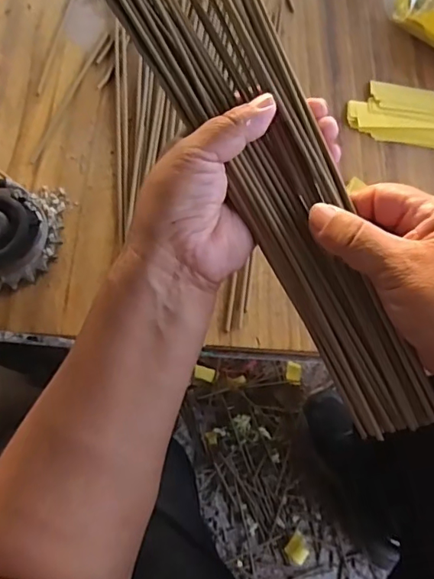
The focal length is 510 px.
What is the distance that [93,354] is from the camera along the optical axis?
0.262 meters

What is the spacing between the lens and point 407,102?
447mm

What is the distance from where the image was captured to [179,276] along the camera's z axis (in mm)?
261

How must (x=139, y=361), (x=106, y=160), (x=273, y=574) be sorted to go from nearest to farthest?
1. (x=139, y=361)
2. (x=106, y=160)
3. (x=273, y=574)

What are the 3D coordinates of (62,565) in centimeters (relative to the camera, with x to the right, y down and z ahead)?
(-7.4, 13.1, 25.1)

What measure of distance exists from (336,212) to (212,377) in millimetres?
564

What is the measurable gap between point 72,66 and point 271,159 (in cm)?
26.2

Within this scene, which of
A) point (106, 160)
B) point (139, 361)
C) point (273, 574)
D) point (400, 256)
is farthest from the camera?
point (273, 574)

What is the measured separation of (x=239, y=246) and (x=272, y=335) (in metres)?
0.129

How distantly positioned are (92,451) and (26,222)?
18.2 cm

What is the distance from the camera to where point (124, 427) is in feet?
0.859

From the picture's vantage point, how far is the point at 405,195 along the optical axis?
253mm

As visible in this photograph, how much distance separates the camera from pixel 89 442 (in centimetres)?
25.5

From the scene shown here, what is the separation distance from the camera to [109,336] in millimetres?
261

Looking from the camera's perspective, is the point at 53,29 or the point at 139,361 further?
the point at 53,29

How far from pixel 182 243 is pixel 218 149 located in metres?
0.051

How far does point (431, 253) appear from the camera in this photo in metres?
0.235

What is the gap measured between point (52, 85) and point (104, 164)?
0.301 feet

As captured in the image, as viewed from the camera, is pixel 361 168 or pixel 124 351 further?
pixel 361 168

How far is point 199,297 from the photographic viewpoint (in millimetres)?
271

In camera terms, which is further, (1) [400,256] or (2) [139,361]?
(2) [139,361]

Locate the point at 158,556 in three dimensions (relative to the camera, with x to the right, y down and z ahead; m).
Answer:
(-0.039, 0.178, 0.350)

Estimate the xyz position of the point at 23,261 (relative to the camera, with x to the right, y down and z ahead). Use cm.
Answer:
(-13.8, -2.0, 36.0)
